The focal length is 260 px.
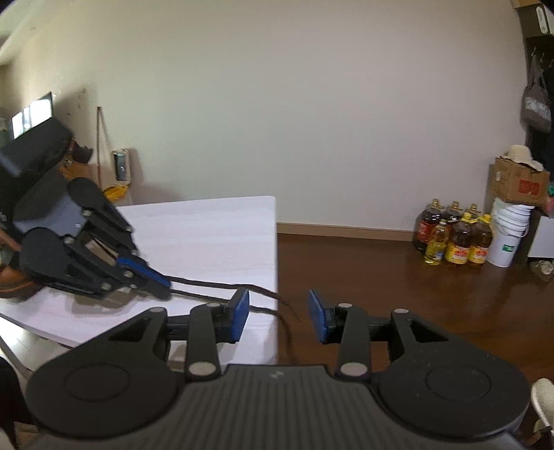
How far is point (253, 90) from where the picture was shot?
1349 mm

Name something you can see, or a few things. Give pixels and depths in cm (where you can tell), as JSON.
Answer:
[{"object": "brown boot", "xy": [14, 280]}, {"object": "white table", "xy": [208, 235], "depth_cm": 37.6}]

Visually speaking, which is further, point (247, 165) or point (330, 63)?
point (247, 165)

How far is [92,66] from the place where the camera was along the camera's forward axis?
52.27 inches

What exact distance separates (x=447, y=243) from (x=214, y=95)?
1665mm

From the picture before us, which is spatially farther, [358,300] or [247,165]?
[247,165]

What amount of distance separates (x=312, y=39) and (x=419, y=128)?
802 mm

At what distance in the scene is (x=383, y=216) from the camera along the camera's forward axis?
1562 mm

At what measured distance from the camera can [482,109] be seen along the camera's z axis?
1.073 m

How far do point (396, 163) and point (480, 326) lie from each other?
102.8 centimetres

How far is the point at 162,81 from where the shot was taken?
137.7cm

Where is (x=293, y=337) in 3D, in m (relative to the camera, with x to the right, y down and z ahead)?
(0.063, 0.411, 0.985)

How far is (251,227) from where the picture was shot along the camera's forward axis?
1.284 ft

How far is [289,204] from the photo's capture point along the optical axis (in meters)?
1.651

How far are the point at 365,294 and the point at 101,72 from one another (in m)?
2.383

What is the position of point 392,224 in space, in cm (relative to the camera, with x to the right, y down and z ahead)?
(74.7, -7.0, 157.5)

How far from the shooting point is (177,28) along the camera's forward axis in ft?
3.900
